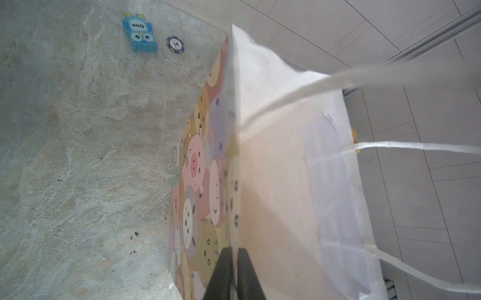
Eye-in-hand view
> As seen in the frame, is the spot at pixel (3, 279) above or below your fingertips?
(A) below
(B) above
A
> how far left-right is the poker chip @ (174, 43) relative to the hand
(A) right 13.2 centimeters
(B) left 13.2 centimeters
B
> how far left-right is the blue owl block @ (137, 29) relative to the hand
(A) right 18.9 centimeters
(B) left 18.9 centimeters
B
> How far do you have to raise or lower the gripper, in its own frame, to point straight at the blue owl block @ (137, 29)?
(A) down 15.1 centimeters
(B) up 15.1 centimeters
B
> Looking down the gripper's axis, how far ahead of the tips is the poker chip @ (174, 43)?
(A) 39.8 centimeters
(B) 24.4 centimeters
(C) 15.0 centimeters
A
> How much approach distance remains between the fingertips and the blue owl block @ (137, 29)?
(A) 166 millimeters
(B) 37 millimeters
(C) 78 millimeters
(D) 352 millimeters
D
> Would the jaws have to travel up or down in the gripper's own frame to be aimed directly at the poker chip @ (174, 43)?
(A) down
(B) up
B
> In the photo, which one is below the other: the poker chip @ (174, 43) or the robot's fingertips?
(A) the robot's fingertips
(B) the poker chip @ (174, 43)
A
